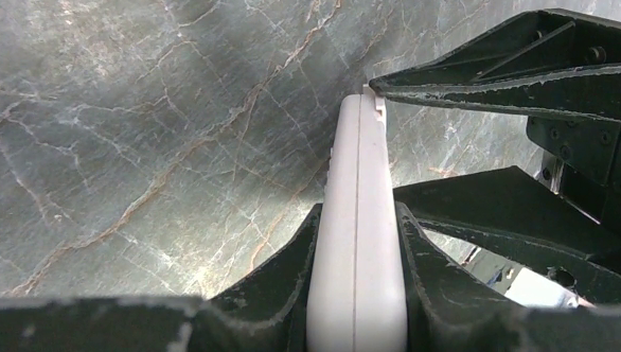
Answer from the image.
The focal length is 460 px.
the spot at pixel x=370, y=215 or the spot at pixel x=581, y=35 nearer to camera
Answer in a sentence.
Between the spot at pixel x=370, y=215 and the spot at pixel x=581, y=35, the lens is nearest to the spot at pixel x=370, y=215.
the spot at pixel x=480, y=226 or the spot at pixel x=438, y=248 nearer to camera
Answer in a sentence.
Between the spot at pixel x=480, y=226 and the spot at pixel x=438, y=248, the lens is nearest to the spot at pixel x=438, y=248.
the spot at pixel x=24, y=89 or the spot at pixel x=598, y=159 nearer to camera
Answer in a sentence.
Between the spot at pixel x=24, y=89 and the spot at pixel x=598, y=159, the lens is nearest to the spot at pixel x=24, y=89.
